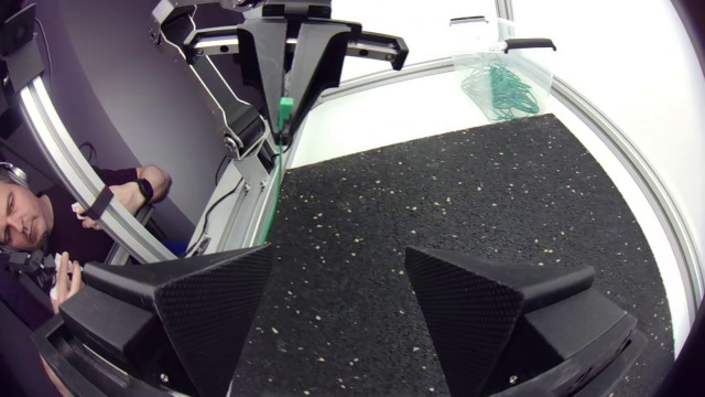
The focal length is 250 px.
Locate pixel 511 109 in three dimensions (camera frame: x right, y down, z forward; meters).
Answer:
(0.333, -0.150, 0.393)

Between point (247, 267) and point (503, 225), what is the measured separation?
304mm

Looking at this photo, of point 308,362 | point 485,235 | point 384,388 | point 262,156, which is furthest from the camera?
point 262,156

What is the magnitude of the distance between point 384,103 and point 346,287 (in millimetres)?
496

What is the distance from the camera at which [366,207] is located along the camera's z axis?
37.3cm

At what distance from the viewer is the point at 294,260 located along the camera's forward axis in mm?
343

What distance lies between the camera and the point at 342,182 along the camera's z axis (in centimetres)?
43.4

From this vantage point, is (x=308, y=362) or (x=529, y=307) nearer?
(x=529, y=307)

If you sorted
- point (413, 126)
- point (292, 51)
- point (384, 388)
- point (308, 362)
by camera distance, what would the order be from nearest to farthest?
point (292, 51) < point (384, 388) < point (308, 362) < point (413, 126)

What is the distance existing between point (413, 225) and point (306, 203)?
188 millimetres

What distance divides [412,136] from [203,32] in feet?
1.38

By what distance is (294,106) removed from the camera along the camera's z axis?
11.4 centimetres

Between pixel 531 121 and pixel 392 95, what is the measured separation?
38.2 cm

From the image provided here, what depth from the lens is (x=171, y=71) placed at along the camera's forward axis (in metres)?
1.29

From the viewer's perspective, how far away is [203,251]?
437 mm

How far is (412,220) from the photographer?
1.076ft

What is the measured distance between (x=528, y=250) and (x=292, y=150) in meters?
0.51

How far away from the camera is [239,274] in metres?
0.08

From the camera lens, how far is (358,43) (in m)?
0.16

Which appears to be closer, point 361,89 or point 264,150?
point 264,150

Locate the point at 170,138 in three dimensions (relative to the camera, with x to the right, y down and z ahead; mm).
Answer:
(-1071, -297, 1276)

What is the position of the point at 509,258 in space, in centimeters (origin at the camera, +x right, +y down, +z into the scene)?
(19.4, 8.4, 23.5)

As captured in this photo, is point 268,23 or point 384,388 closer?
point 268,23
